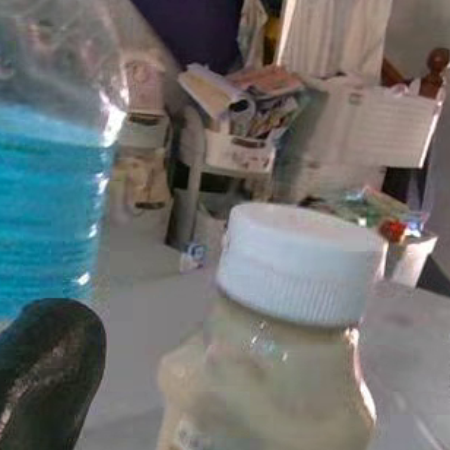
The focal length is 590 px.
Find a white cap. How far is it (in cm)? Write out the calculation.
Position in the image: (300, 268)
Edge pixels: (225, 247), (369, 283)
Size in the image = sqrt((369 - 225)^2 + (283 - 247)^2) = 148 px
Real size: about 3.5 cm
Depth = focal length * real size / size in the image = 590 * 3.5 / 148 = 14.0 cm
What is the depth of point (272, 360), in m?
0.14
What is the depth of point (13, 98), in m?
0.14
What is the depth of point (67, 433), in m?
0.09
